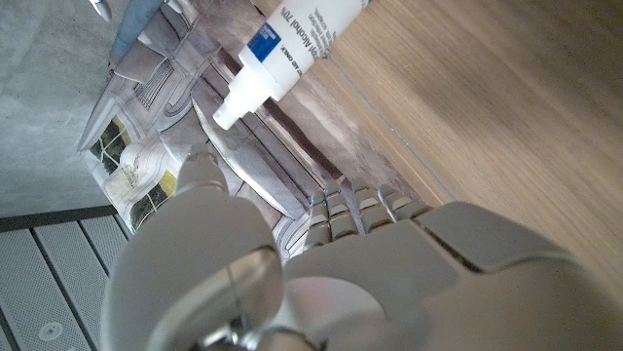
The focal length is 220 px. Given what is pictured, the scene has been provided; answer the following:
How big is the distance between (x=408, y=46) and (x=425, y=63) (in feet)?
0.063

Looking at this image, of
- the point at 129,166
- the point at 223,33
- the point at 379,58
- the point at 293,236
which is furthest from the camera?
the point at 129,166

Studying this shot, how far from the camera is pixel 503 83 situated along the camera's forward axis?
123mm

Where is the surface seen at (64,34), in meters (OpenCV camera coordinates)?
(-0.844, -0.470, 0.757)

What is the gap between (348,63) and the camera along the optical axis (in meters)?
0.332

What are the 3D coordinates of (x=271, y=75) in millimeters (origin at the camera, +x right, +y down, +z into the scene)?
(-25, -69, 153)

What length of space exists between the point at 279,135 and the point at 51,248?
4.804ft

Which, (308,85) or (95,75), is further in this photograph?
(95,75)

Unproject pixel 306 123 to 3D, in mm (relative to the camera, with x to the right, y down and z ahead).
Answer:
(-2, -166, 674)

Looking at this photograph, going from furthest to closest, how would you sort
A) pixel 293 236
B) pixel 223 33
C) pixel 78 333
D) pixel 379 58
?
pixel 78 333 > pixel 223 33 > pixel 293 236 > pixel 379 58

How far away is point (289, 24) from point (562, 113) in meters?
0.157

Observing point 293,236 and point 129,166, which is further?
point 129,166

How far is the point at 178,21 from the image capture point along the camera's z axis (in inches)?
32.63

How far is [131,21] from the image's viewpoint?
0.809 metres

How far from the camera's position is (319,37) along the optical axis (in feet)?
0.496

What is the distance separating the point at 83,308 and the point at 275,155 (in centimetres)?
131.9

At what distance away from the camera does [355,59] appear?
0.294 meters

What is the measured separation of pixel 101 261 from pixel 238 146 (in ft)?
4.173

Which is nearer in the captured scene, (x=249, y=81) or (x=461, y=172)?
(x=249, y=81)

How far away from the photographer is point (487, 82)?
0.132 metres

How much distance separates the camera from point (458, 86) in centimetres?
15.8

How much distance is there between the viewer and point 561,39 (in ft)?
0.284

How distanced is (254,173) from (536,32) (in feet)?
2.106
